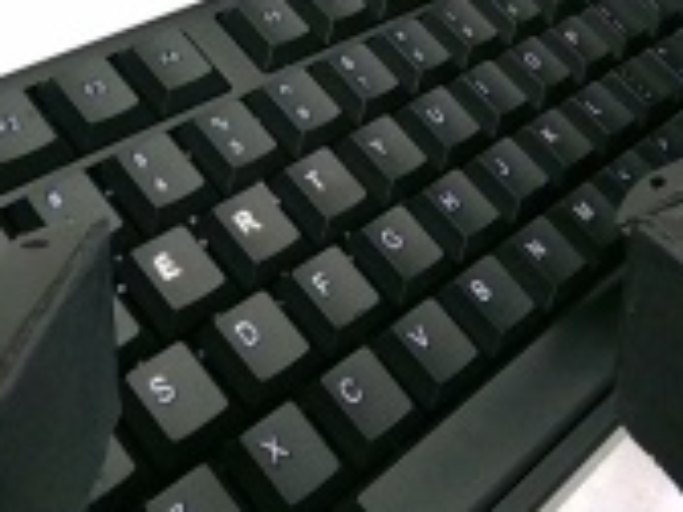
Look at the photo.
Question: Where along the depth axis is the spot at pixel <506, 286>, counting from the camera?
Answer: Somewhere near 183 mm.

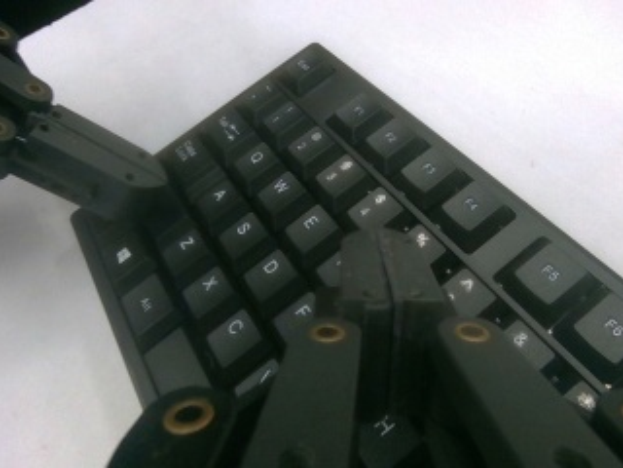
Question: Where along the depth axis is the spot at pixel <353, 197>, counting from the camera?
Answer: Somewhere near 138 mm.

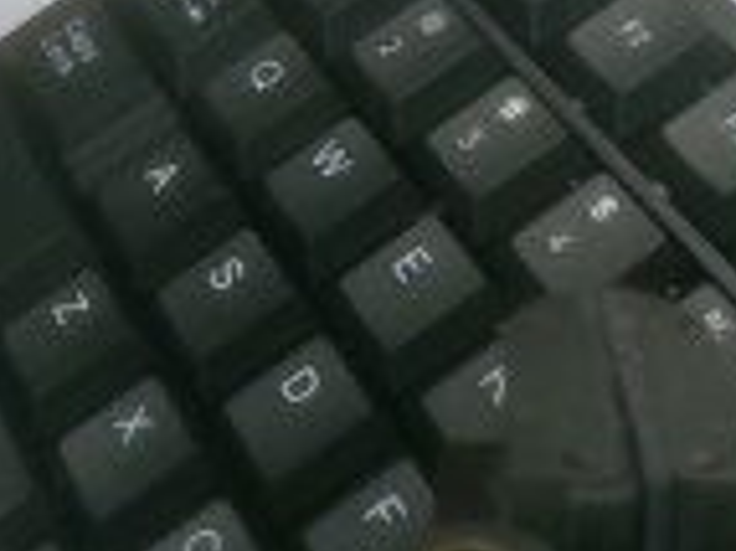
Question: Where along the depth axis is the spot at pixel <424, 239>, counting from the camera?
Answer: Somewhere near 134 mm.

